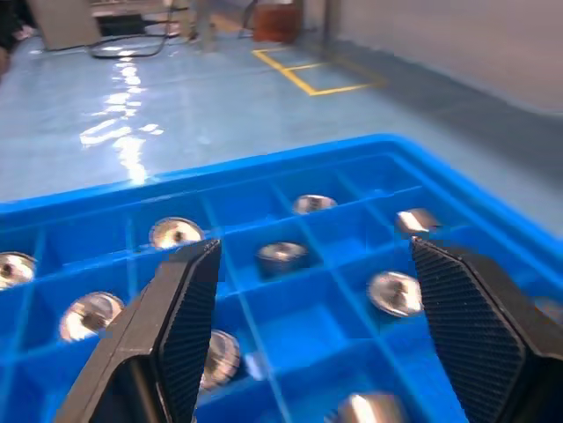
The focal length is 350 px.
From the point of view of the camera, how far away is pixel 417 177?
0.255 m

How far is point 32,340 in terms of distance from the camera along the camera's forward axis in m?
0.177

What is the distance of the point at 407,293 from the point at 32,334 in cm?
20.6

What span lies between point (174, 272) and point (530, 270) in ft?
0.620

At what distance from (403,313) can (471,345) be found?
0.130m

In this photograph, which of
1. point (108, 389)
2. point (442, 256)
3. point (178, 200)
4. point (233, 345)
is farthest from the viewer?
point (178, 200)

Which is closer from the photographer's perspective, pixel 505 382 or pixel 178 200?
pixel 505 382

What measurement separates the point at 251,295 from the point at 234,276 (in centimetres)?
2.6

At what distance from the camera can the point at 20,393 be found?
0.511 ft

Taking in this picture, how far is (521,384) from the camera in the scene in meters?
0.061

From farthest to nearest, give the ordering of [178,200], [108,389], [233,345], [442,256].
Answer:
[178,200] > [233,345] > [442,256] > [108,389]

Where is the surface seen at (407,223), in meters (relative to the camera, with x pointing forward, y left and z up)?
(0.234, -0.089, -0.008)

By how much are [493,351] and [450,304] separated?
15 mm

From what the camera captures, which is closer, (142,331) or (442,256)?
(142,331)

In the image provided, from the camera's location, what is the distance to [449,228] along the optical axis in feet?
0.738

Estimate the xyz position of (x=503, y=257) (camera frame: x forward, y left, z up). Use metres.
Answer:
(0.196, -0.131, -0.027)

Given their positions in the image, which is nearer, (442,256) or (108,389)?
(108,389)

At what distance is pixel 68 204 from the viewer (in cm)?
21.7

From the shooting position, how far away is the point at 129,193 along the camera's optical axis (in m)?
0.227

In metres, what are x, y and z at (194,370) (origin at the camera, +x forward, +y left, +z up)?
(0.074, 0.017, -0.034)

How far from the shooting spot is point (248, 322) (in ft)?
0.593

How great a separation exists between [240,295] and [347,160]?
14.2cm

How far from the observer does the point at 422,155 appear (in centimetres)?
25.6
